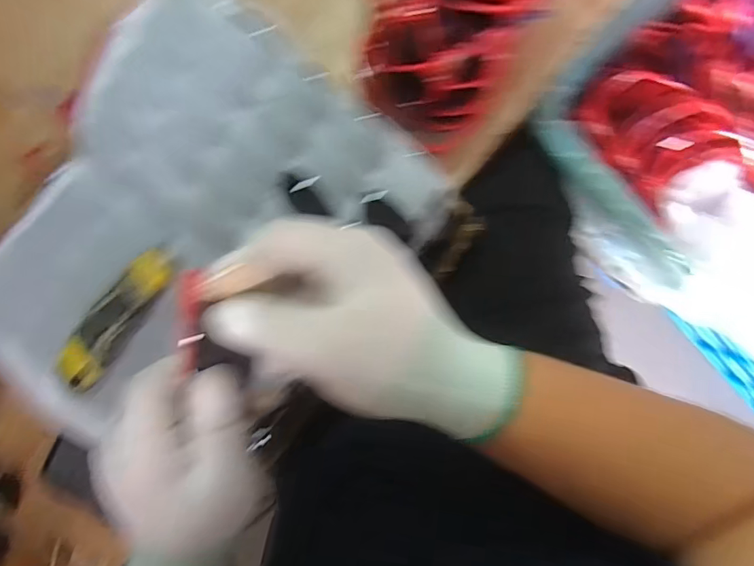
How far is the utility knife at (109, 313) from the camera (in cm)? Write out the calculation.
Edge pixels: (166, 251), (64, 384)
Physical size across the line of sight ~ 14.5 cm
Apparent size = sqrt((166 - 64)**2 + (384 - 251)**2) = 168 px
Focal length ~ 440 px
Depth = focal length * physical size / apparent size = 440 * 14.5 / 168 = 38.0 cm
